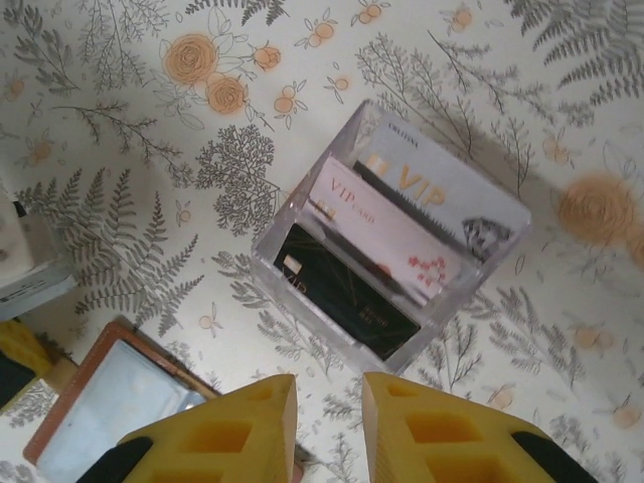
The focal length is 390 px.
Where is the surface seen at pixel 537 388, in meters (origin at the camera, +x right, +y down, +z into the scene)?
(0.126, 0.087, 0.230)

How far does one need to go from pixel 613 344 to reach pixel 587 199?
0.289 feet

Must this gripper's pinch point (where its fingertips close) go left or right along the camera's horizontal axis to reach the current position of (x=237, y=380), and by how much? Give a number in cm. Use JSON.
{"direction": "left", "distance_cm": 5.7}

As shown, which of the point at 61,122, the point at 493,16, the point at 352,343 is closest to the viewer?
the point at 352,343

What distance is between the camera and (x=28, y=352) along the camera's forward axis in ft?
0.79

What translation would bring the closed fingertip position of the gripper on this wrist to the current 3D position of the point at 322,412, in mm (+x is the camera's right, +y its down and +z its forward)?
(-3, 70, 149)

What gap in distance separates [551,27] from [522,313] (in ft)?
0.62

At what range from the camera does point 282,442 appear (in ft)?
0.22

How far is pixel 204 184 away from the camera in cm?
27.1

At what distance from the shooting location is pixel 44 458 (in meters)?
0.25

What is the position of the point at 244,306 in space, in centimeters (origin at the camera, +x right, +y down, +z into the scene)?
(-5.3, 4.2, 25.6)

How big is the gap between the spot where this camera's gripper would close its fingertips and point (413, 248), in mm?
119

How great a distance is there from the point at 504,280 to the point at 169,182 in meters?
0.23

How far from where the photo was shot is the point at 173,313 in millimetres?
261

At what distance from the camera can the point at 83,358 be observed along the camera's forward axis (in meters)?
0.26

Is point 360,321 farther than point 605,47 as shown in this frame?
No

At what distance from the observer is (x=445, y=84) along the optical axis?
0.26 m

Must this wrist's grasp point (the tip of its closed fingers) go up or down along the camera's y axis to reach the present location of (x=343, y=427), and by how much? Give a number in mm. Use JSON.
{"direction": "down", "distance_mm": 78}

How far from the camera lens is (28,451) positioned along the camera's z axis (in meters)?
0.26

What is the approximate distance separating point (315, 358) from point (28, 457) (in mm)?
200

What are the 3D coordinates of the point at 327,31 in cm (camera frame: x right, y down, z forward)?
(0.2, -14.8, 27.6)

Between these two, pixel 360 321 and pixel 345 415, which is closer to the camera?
pixel 360 321

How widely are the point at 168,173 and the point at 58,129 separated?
0.10m

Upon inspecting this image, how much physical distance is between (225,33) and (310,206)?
160mm

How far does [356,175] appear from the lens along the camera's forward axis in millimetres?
199

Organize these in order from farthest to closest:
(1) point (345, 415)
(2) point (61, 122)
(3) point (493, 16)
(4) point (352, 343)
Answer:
(2) point (61, 122), (3) point (493, 16), (1) point (345, 415), (4) point (352, 343)
